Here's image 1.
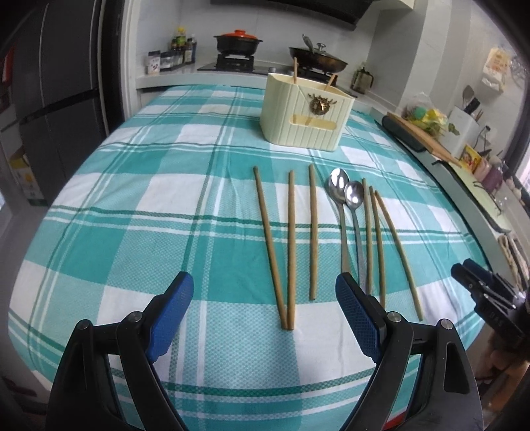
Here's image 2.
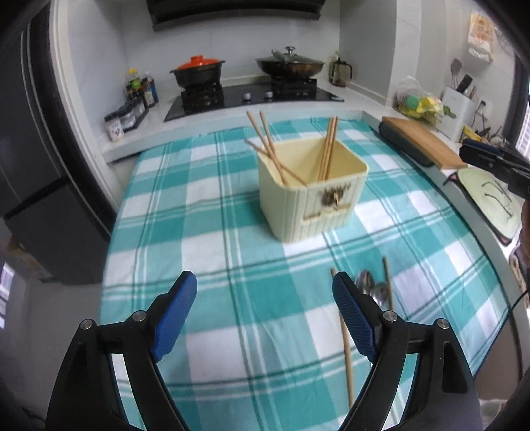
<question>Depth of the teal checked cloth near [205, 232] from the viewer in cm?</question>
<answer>36.2 cm</answer>
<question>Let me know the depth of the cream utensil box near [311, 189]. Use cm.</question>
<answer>26.0 cm</answer>
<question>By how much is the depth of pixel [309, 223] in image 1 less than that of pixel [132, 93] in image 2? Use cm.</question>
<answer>45.5 cm</answer>
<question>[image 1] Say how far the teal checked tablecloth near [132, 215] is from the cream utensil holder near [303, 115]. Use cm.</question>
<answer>30.8 cm</answer>
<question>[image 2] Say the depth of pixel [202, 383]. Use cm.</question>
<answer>19.6 cm</answer>
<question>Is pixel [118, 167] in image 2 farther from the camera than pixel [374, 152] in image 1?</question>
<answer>yes</answer>
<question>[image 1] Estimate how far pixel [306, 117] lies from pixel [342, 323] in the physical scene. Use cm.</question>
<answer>32.2 cm</answer>
